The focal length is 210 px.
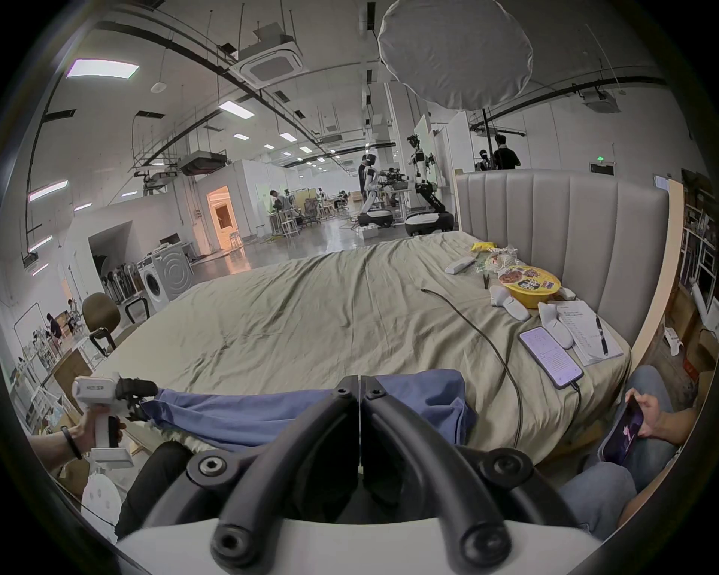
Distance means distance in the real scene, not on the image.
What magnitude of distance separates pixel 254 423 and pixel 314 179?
7405mm

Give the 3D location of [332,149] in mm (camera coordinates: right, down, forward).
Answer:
(-972, -4898, 6477)

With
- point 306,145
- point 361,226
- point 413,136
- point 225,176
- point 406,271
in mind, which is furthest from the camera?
point 306,145

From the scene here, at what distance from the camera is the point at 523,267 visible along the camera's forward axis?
0.528 m

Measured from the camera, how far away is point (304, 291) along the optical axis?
78.5 centimetres

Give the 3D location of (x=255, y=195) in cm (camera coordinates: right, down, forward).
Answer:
(-352.8, -312.0, 618.3)

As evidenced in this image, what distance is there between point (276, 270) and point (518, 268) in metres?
1.121

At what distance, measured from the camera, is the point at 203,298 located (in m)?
0.965

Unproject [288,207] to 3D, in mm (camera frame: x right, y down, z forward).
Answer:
(-2163, -2444, 5930)

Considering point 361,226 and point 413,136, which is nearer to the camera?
point 413,136

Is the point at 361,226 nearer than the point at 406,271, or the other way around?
the point at 406,271

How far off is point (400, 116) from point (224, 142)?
5.872 metres

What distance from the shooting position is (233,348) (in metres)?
0.519

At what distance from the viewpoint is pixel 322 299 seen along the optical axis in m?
0.699

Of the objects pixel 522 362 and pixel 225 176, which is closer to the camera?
pixel 522 362

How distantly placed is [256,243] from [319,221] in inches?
82.16

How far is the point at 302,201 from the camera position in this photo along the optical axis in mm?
6260

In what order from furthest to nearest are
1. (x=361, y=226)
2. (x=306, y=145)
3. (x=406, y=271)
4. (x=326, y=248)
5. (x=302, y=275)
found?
1. (x=306, y=145)
2. (x=361, y=226)
3. (x=326, y=248)
4. (x=302, y=275)
5. (x=406, y=271)

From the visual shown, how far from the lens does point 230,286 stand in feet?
3.426

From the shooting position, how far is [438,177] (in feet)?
10.519

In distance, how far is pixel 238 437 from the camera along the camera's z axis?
0.251 metres

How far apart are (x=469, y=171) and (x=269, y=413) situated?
3154mm

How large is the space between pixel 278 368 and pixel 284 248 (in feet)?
14.368
